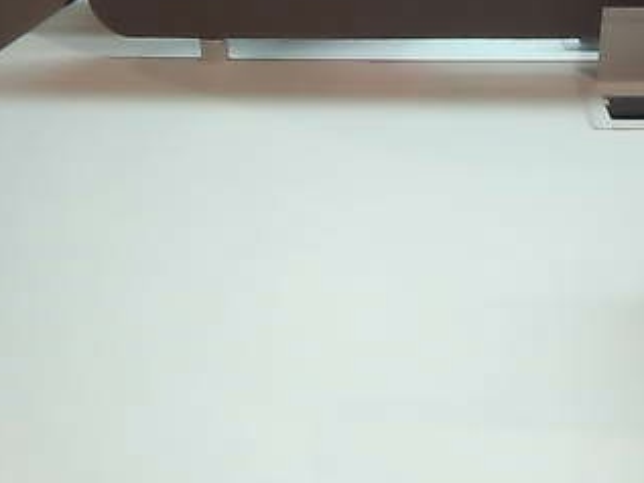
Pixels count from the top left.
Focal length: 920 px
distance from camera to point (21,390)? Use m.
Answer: 0.39 m.
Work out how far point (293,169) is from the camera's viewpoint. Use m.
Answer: 0.59 m.
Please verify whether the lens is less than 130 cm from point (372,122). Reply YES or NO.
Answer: YES.
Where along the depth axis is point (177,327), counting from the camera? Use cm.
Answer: 43 cm.
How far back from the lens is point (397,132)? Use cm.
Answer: 64 cm.
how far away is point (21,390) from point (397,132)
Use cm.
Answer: 34 cm.
